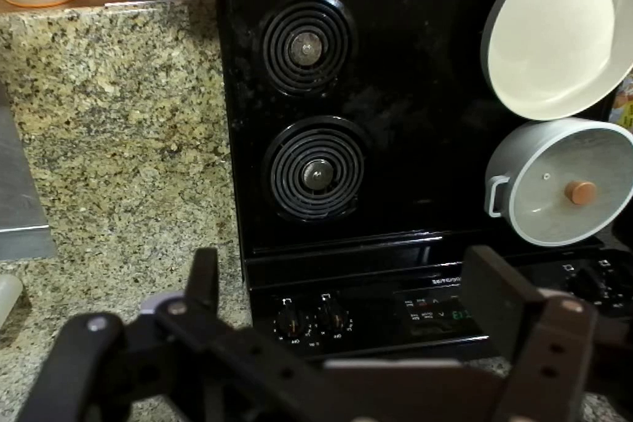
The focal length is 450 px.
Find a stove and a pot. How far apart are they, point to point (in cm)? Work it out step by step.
Stove: at (371, 122), depth ~ 86.5 cm
Pot: at (568, 167), depth ~ 84.9 cm
Gap across the image ~ 37.6 cm
Depth gap = 86.5 - 84.9 = 1.6 cm
Straight-line distance = sqrt(gap across the image**2 + depth gap**2) = sqrt(37.6**2 + 1.6**2) = 37.6 cm
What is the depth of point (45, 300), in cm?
103.7
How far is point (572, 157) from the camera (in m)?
0.840
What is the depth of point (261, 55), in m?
0.784
